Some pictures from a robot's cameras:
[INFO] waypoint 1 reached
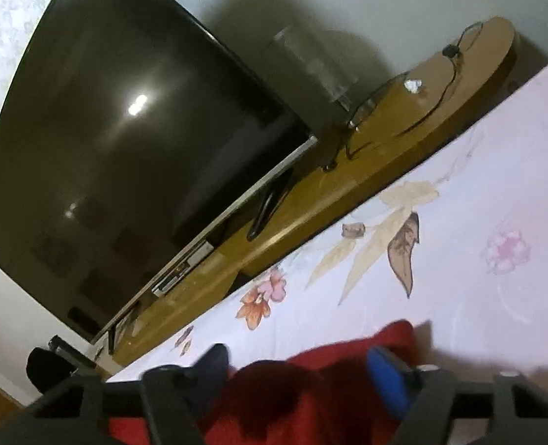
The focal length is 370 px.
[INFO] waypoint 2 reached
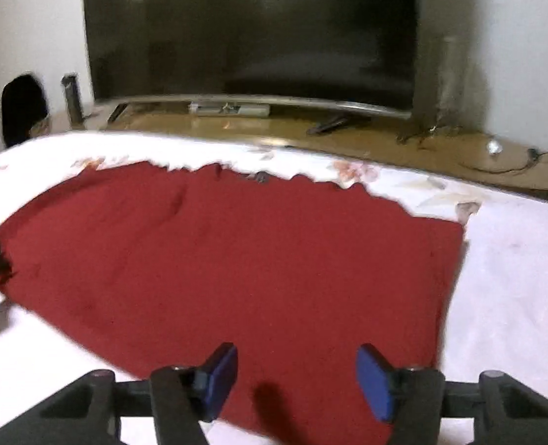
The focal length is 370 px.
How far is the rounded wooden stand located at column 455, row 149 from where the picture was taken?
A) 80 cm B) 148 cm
A) 80 cm
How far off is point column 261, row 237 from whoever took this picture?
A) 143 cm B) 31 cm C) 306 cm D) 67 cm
B) 31 cm
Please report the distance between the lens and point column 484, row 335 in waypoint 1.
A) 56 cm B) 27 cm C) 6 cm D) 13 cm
D) 13 cm
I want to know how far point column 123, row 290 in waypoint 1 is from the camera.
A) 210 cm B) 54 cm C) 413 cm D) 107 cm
D) 107 cm
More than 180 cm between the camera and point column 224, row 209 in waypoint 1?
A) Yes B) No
B) No
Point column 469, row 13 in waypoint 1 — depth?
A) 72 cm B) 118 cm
A) 72 cm
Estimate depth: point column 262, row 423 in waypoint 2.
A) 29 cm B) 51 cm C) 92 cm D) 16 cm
D) 16 cm
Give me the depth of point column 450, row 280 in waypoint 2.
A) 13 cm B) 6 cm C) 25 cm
C) 25 cm
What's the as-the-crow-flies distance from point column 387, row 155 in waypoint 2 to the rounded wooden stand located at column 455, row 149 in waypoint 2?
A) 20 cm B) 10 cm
A) 20 cm
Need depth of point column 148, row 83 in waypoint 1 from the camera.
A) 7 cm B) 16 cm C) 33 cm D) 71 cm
D) 71 cm
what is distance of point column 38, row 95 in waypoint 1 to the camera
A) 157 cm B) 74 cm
B) 74 cm
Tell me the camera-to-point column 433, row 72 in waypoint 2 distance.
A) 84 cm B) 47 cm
A) 84 cm
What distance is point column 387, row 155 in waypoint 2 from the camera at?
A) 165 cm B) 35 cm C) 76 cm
C) 76 cm
